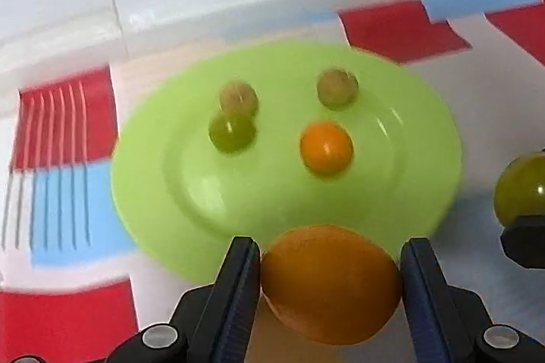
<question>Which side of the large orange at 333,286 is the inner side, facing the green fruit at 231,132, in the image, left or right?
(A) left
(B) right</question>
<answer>A</answer>
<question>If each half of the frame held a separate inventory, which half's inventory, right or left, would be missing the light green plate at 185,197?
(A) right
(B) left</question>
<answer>A</answer>
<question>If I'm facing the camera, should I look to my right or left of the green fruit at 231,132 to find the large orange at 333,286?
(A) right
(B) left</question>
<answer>B</answer>
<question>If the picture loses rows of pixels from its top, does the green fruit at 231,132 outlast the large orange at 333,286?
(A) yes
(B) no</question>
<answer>B</answer>
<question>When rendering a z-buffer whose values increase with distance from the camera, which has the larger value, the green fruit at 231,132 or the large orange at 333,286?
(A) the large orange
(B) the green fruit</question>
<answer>B</answer>
